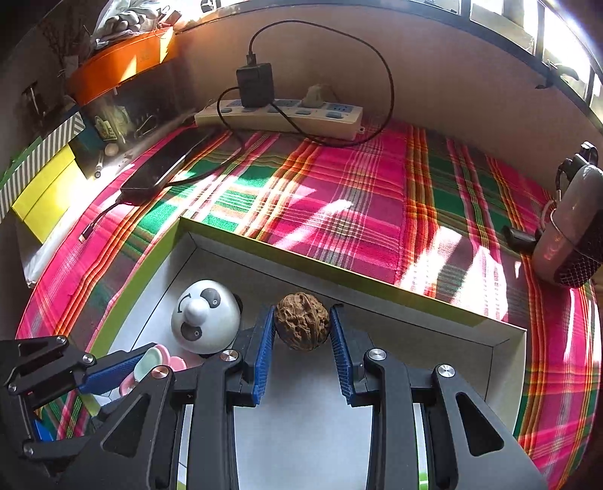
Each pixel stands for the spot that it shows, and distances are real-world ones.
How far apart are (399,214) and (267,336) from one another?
15.4cm

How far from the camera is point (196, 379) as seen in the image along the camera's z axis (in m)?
0.07

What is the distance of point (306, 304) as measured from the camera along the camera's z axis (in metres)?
0.11

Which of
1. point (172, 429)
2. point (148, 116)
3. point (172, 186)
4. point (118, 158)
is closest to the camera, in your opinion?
point (172, 429)

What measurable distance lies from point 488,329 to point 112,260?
304 mm

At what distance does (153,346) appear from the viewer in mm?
106

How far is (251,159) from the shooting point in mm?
242

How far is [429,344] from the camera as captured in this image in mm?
119

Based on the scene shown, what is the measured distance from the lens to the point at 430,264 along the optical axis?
155mm

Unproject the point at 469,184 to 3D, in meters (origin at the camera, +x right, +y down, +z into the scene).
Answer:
(0.205, -0.083, 0.216)

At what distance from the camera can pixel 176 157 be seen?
239 mm

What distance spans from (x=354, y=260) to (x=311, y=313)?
6.7 centimetres

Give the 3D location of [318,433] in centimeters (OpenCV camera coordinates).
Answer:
(1.0, 9.7, 9.7)

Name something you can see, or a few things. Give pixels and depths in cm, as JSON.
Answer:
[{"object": "dark phone", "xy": [165, 165], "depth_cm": 23.0}, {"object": "brown walnut", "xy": [301, 322], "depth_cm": 10.4}, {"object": "power strip", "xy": [278, 115], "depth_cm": 26.4}, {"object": "panda egg", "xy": [207, 316], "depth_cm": 11.8}]

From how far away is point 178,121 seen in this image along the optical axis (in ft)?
1.22

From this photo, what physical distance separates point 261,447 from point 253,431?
0.01 m

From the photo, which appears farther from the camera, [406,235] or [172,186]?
[172,186]

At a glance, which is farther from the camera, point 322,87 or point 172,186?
point 322,87
